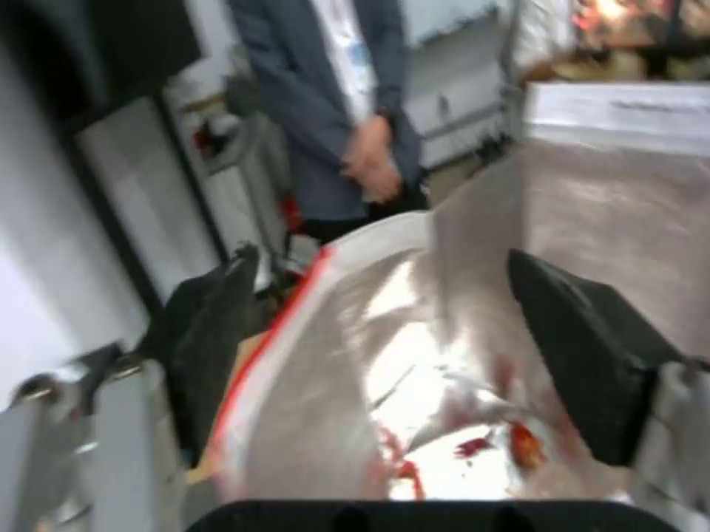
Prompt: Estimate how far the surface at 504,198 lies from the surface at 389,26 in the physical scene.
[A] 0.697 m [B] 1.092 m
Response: A

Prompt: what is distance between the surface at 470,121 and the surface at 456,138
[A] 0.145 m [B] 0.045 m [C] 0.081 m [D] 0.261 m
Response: A

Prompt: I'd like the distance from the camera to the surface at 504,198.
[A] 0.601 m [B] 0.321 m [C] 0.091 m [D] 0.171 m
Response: B

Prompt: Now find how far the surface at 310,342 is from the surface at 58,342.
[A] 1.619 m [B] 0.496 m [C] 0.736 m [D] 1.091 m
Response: C

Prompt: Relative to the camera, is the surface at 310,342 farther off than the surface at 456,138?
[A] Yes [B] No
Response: B

